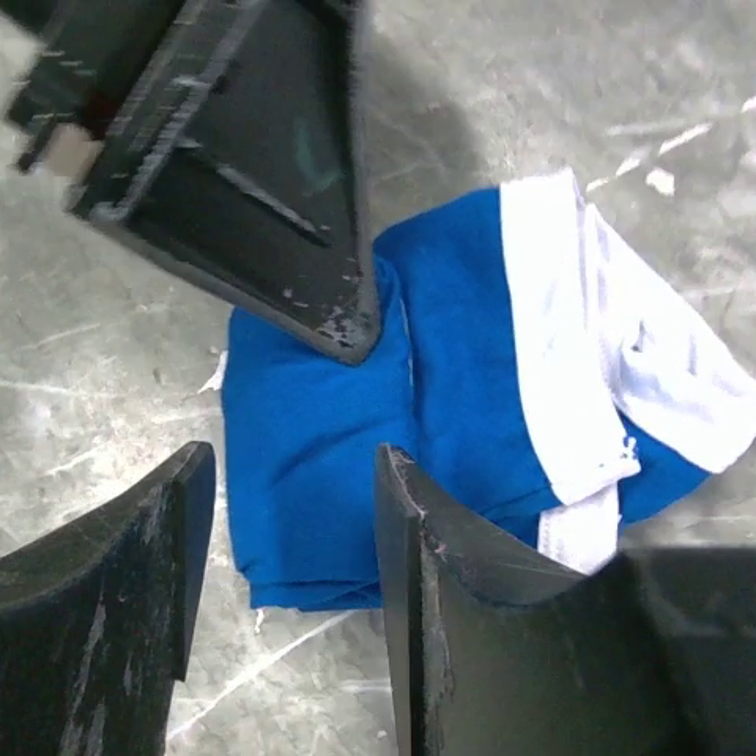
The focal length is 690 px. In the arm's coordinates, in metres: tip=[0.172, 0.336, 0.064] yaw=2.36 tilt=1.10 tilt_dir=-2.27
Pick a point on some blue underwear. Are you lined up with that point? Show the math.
Blue underwear: at (317, 410)
Spot straight below the gripper: (315, 470)
Error right in the image ≈ 0.001 m
Error up in the image ≈ 0.015 m
Image right, in the arm's axes = (cos(yaw), sin(yaw)) = (cos(2.36), sin(2.36)) = (-0.710, 0.704)
Image up, in the arm's axes = (-sin(yaw), cos(yaw)) = (-0.704, -0.710)
Move = error right * image right + error up * image up = 0.001 * (-0.710, 0.704) + 0.015 * (-0.704, -0.710) = (-0.011, -0.010) m
Target = tip + move = (0.172, 0.336) + (-0.011, -0.010) = (0.161, 0.326) m
Distance to move = sqrt((-0.011)^2 + (-0.010)^2) = 0.015 m
Lined up (within 0.02 m)? 0.015 < 0.02, so yes
